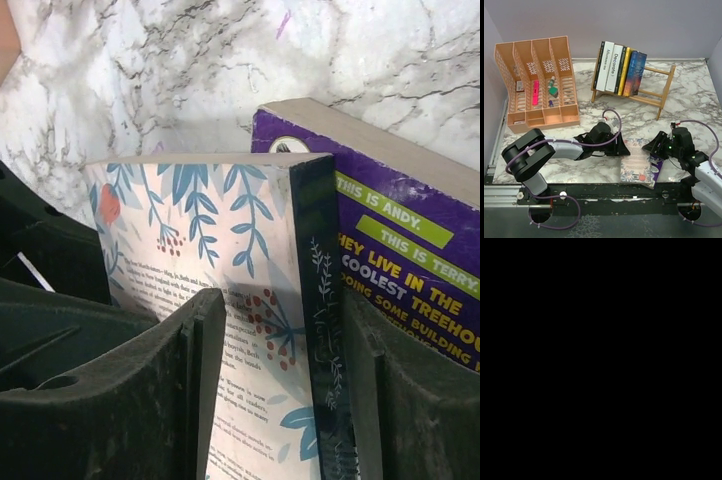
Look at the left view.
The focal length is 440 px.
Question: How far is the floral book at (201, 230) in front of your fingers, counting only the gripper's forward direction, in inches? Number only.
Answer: 0.9

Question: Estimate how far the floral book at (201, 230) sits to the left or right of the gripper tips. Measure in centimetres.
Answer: 2.9 left

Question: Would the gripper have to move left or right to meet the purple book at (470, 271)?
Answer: right

